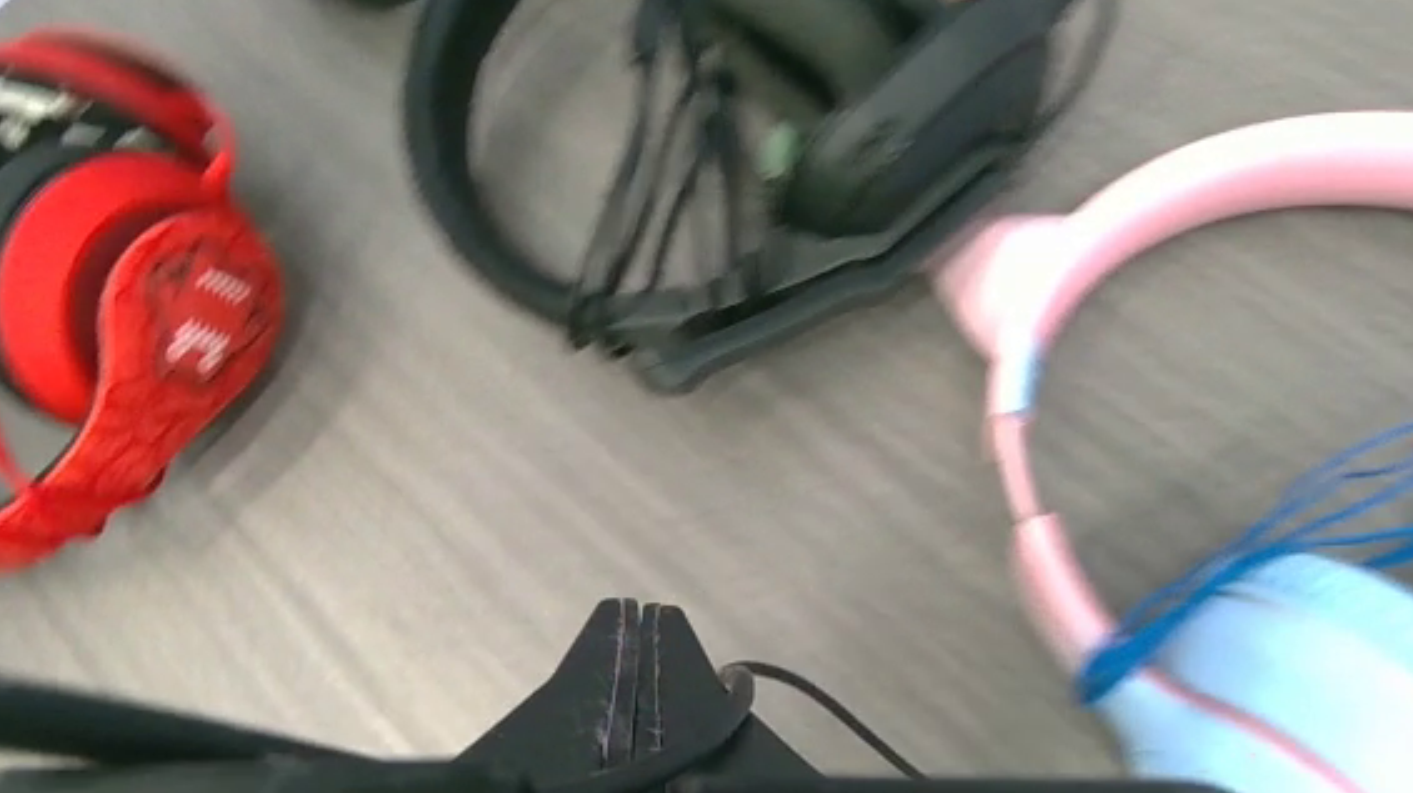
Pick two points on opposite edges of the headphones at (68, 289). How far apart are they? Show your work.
Actual span ≈ 15.5 cm
Endpoints: (68, 31), (68, 539)
Span in pixels = 539 − 31 = 508 px
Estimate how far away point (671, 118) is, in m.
0.323
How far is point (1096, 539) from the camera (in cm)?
26.7
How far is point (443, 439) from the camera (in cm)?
31.8
